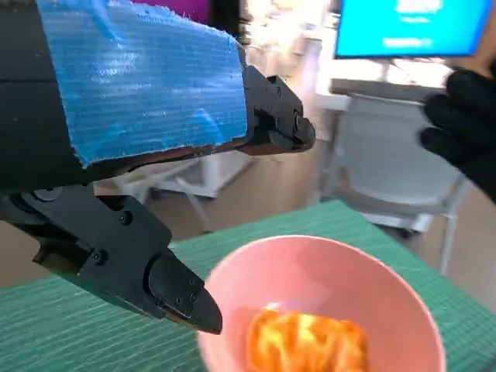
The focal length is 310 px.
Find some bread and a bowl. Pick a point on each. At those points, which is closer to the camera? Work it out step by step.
Bread: pixel (307, 345), depth ≈ 27.6 cm
Bowl: pixel (363, 270), depth ≈ 32.4 cm
Compare the depths: 27.6 < 32.4
Closer to the camera: bread
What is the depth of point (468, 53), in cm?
118.2
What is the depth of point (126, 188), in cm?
116.1
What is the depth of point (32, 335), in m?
0.325
